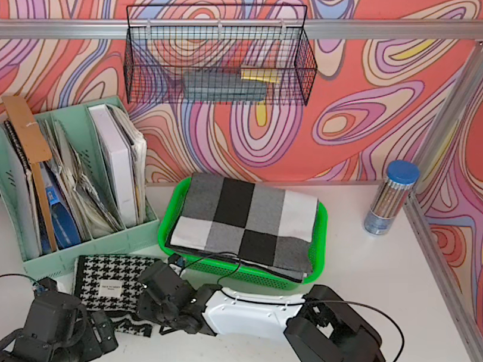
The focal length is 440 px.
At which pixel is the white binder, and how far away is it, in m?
(96, 220), 1.055 m
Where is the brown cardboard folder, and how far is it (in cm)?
(39, 153), 81.2 cm
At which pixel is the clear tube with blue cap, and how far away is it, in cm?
(401, 175), 98.0 cm
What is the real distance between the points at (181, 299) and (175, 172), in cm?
55.2
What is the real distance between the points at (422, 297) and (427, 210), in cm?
31.0
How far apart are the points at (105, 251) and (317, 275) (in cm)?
48.1
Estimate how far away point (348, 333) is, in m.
0.572
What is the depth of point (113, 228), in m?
1.044
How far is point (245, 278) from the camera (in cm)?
99.5
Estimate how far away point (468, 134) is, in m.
1.031
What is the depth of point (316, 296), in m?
0.582
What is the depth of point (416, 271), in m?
1.058
